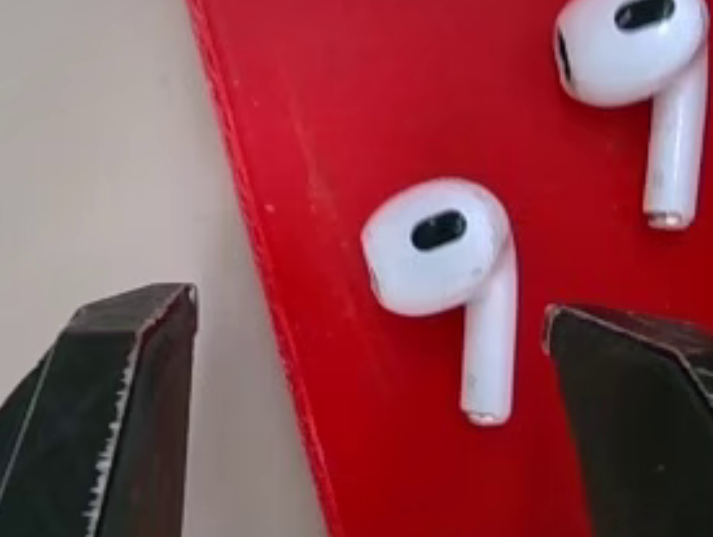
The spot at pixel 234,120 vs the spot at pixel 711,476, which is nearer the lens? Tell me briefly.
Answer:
The spot at pixel 711,476 is closer to the camera.
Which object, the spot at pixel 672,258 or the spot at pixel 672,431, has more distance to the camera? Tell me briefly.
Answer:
The spot at pixel 672,258 is the farther one.
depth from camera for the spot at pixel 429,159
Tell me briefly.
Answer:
The spot at pixel 429,159 sits about 5.2 inches away.
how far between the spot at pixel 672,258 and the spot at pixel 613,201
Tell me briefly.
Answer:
About 0.4 inches.
